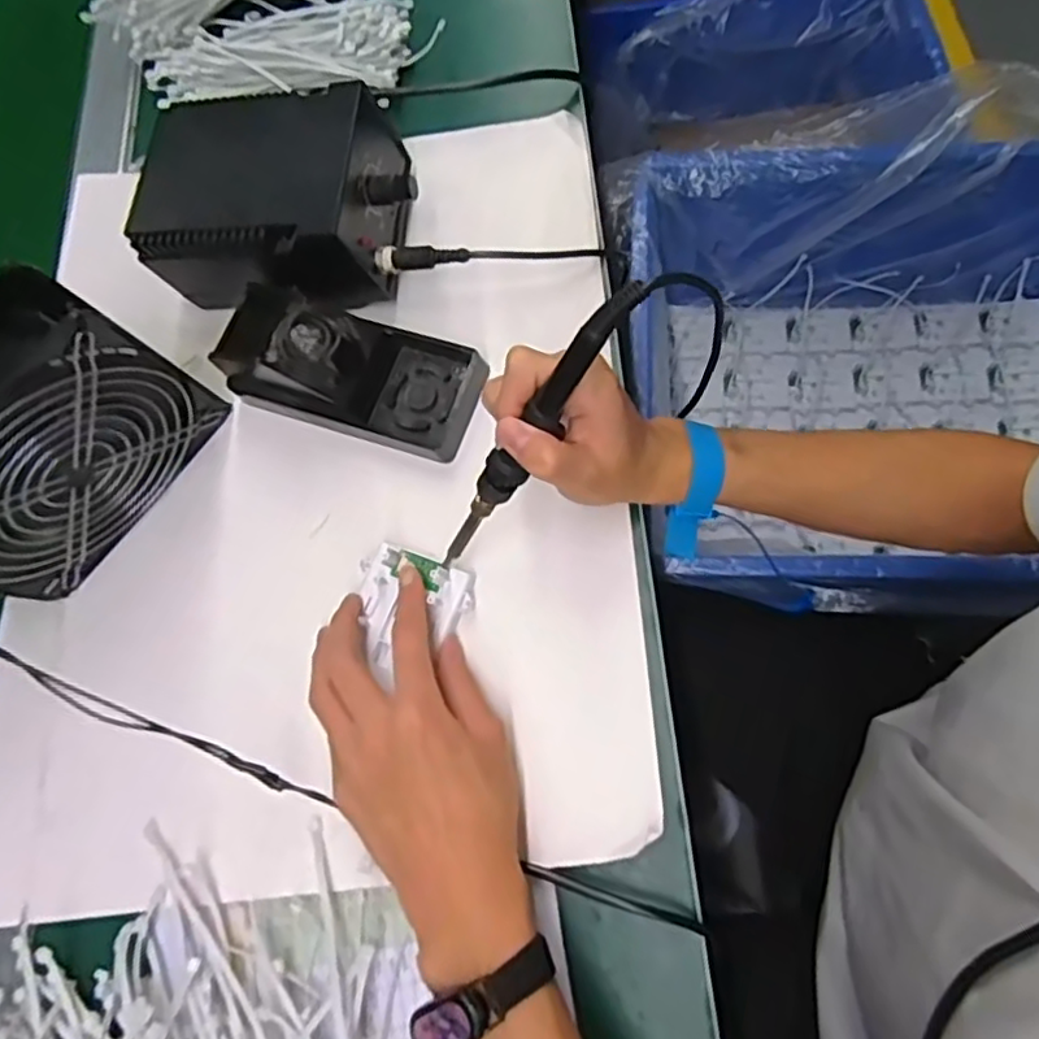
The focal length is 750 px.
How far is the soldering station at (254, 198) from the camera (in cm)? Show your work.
Edge pixels: (132, 198), (415, 196)
Actual size ≈ 18.2 cm
Size in the image = √((415 − 132)² + (198 − 196)²) = 283 px
Distance from the camera = focal length × actual size ÷ size in the image = 750 × 18.2 ÷ 283 = 48.2 cm
